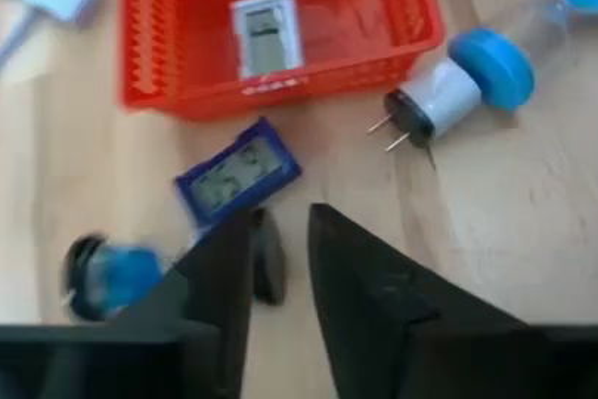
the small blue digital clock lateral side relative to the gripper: left
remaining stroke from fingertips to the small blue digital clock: 132 millimeters
